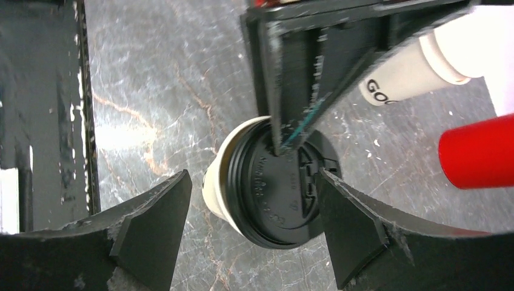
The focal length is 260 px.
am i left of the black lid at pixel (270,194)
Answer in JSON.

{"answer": true}

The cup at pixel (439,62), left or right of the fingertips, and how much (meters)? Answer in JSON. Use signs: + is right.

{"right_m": 0.198}

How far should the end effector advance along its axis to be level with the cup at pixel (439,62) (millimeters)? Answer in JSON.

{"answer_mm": 164}

